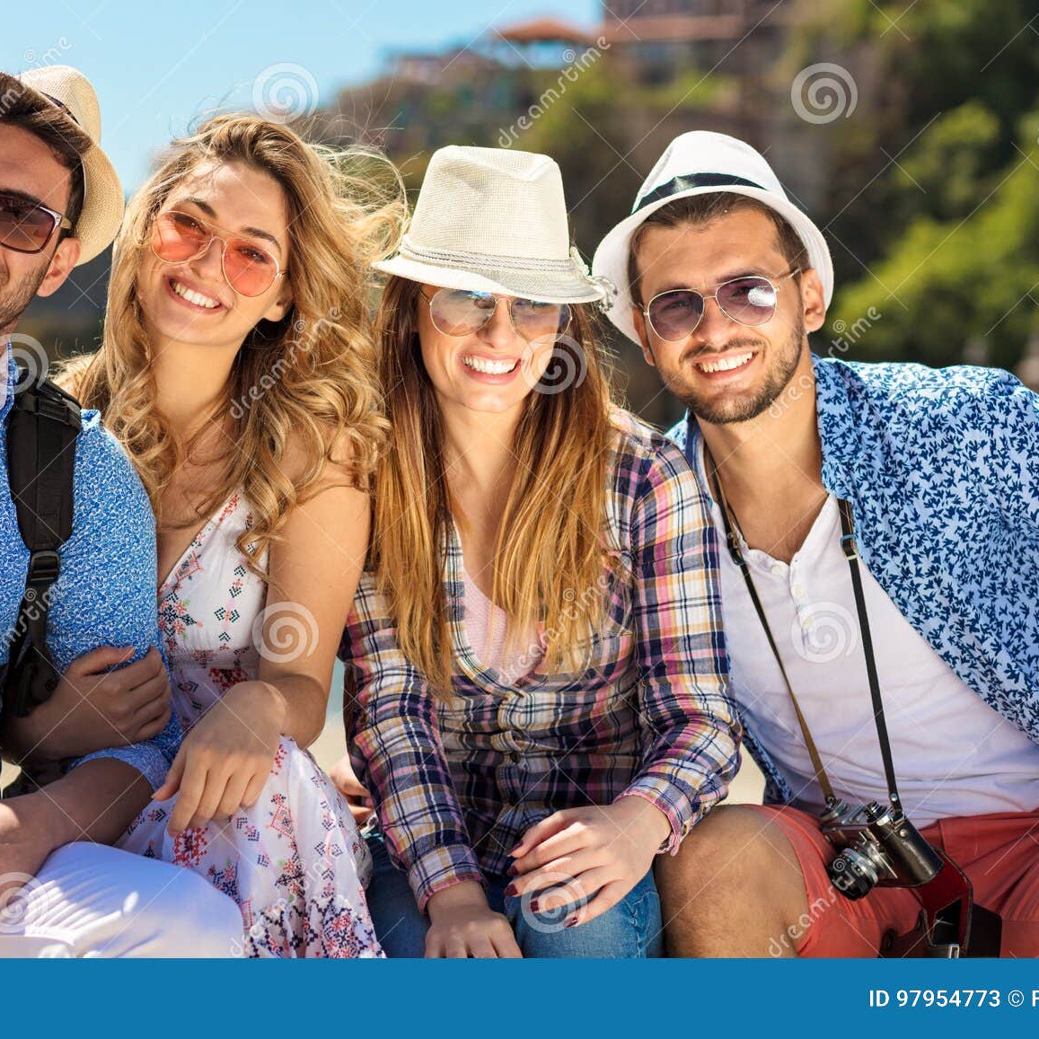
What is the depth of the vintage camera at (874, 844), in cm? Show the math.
Opposite edges: (826, 866), (943, 865)
Actual span ≈ 26.4 cm
Span in the image = √((943 - 826)² + (866 - 865)²) = 117 px
Focal length ≈ 1400 px
Depth = focal length · actual span / span in the image = 1400 · 26.4 / 117 = 315.9 cm
